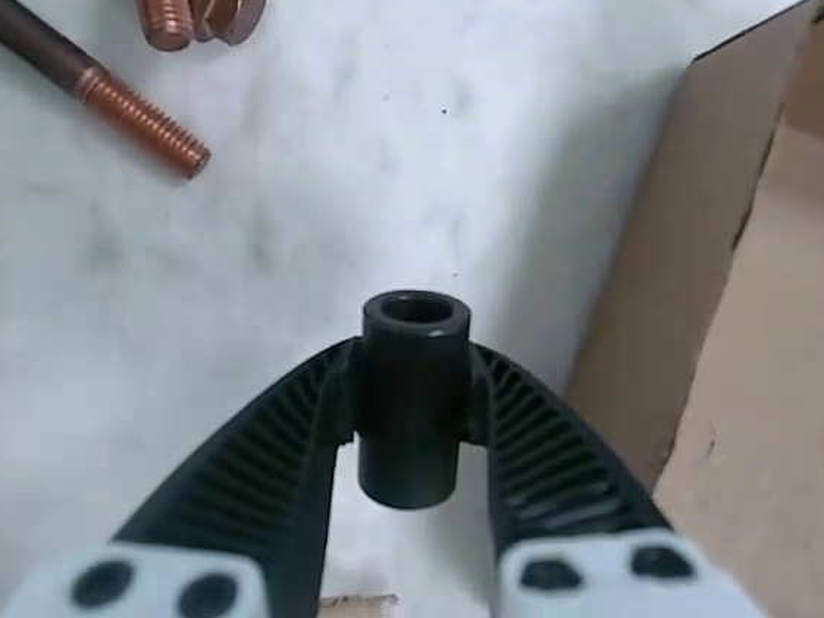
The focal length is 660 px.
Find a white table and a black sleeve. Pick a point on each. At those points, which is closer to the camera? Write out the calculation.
White table: at (387, 135), depth: about 16.8 cm
Black sleeve: at (414, 408), depth: about 11.8 cm
Comparison: 11.8 < 16.8
Closer: black sleeve
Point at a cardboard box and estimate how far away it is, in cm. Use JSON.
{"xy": [680, 251], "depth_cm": 15.2}
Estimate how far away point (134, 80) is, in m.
0.156
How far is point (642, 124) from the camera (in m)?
0.183
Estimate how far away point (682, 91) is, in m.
0.181
